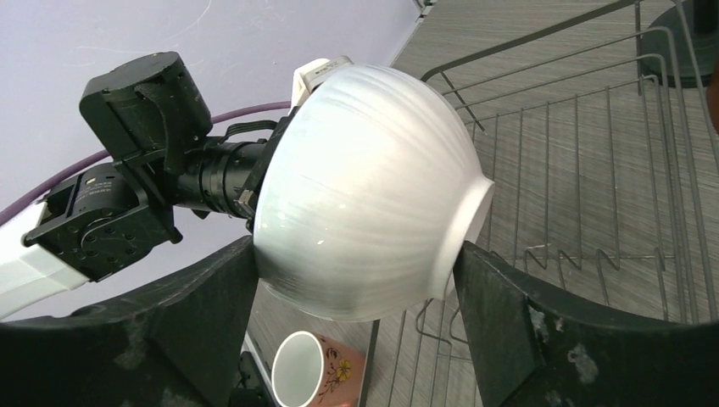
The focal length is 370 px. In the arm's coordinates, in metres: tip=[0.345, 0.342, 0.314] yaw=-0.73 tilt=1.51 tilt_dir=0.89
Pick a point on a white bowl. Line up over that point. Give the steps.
White bowl: at (373, 205)
Going straight down, the gripper lands at: (353, 246)
Offset right in the image ≈ 0.026 m
Offset up in the image ≈ -0.002 m
Image right, in the arm's axes = (cos(yaw), sin(yaw)) = (cos(-0.73), sin(-0.73)) = (0.745, -0.667)
Image up, in the arm's axes = (-sin(yaw), cos(yaw)) = (0.667, 0.745)
Move = offset right × image right + offset up × image up = 0.026 × (0.745, -0.667) + (-0.002) × (0.667, 0.745) = (0.018, -0.019) m
Target = tip + move = (0.345, 0.342) + (0.018, -0.019) = (0.363, 0.323) m
Length of the move = √(0.018² + (-0.019)²) = 0.026 m
Lined up already (within 0.02 m)? 0.026 ≥ 0.02, so no
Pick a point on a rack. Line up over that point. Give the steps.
Rack: at (595, 139)
Going straight down, the gripper lands at: (353, 246)
Offset right in the image ≈ 0.112 m
Offset up in the image ≈ 0.218 m
Image right, in the arm's axes = (cos(yaw), sin(yaw)) = (cos(-0.73), sin(-0.73)) = (0.745, -0.667)
Image up, in the arm's axes = (-sin(yaw), cos(yaw)) = (0.667, 0.745)
Move = offset right × image right + offset up × image up = 0.112 × (0.745, -0.667) + 0.218 × (0.667, 0.745) = (0.229, 0.088) m
Target = tip + move = (0.345, 0.342) + (0.229, 0.088) = (0.574, 0.430) m
Length of the move = √(0.229² + 0.088²) = 0.245 m
Lined up already (within 0.02 m)? 0.245 ≥ 0.02, so no
